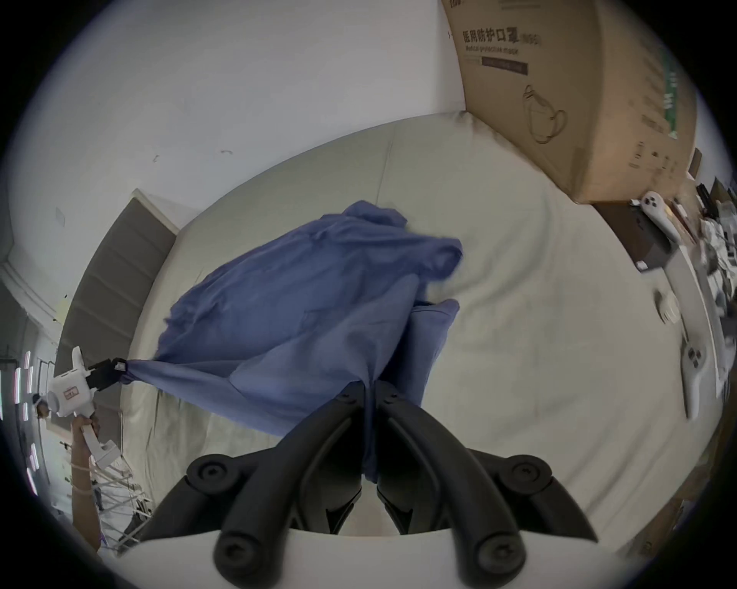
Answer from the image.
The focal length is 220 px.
(1) Please compute the straight-line distance between point [434, 305] and point [399, 433].
A: 1.6 inches
B: 3.3 inches
C: 7.1 inches
Solution: C
(2) Range to point [493, 206]?
A: 7.7 inches
B: 11.5 inches
Solution: B
(3) So how far away from us is point [352, 126] in this picture?
A: 42.3 inches
B: 24.9 inches
C: 71.9 inches
Solution: B
(4) Give me the depth of point [526, 181].
A: 18.1 inches
B: 27.8 inches
C: 11.8 inches
Solution: C
